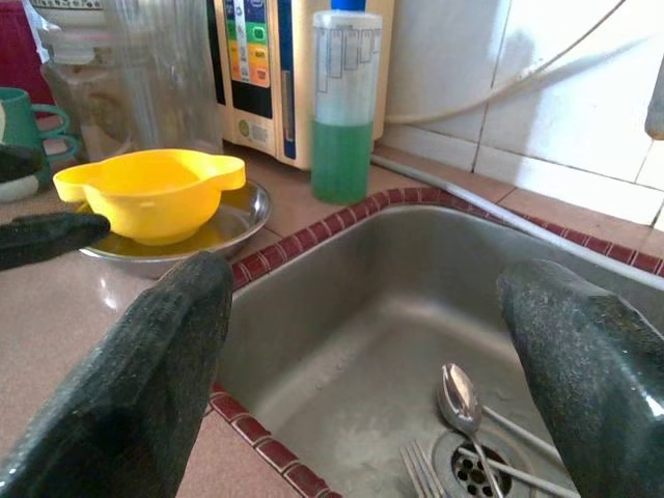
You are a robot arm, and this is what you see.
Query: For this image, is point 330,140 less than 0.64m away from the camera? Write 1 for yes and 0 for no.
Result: 1
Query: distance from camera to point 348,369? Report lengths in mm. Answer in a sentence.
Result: Measured from the camera, point 348,369 is 443mm away.
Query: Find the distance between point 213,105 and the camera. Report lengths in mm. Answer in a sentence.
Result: The distance between the lens and point 213,105 is 414mm.
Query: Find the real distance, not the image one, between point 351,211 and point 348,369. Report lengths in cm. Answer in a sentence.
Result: From point 351,211 to point 348,369 it is 16.9cm.
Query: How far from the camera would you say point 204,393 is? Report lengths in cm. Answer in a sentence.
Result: Point 204,393 appears at a camera distance of 8.2cm.
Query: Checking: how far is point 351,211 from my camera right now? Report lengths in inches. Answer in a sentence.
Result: The distance from the camera to point 351,211 is 16.4in.
